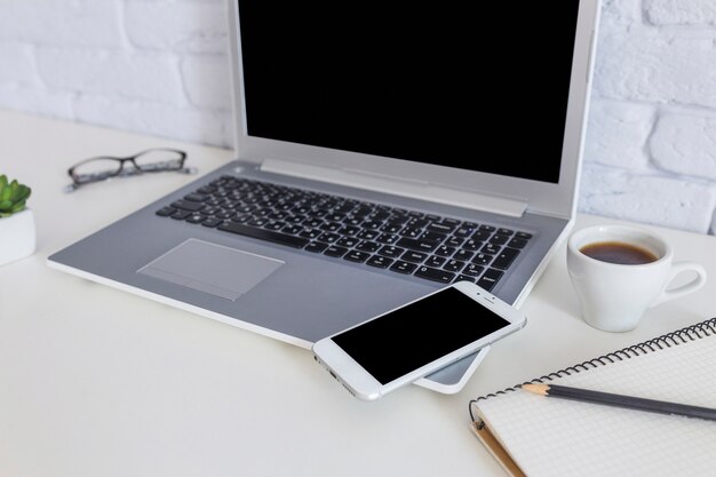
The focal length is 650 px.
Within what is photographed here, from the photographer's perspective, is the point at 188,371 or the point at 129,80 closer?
the point at 188,371

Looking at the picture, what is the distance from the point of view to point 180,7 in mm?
974

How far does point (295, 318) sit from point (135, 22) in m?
0.71

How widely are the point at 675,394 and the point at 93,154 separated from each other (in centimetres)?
91

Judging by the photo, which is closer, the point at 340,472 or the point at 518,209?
the point at 340,472

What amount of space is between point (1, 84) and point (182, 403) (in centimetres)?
105

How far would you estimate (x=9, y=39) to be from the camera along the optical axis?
1197 mm

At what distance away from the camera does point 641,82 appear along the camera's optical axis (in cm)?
70

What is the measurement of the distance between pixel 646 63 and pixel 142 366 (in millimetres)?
587

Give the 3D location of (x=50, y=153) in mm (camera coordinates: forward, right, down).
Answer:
(1032, -487, -134)

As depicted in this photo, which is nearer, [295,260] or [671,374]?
[671,374]

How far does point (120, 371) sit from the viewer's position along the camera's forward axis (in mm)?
521

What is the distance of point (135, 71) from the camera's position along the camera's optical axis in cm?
108

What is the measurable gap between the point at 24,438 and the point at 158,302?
0.18 meters

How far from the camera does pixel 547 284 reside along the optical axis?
64cm

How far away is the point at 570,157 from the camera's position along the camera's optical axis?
0.66 meters

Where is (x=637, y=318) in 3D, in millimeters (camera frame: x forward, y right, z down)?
(546, 235, 67)

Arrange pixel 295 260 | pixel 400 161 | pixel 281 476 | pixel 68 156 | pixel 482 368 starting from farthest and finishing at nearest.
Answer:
pixel 68 156
pixel 400 161
pixel 295 260
pixel 482 368
pixel 281 476

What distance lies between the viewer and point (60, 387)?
1.66 feet

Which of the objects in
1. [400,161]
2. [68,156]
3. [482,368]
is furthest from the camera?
[68,156]

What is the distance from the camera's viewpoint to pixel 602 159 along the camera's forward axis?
760mm

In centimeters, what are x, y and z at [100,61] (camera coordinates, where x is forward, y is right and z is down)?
(111, -44, -30)

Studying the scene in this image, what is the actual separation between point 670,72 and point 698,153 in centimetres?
9
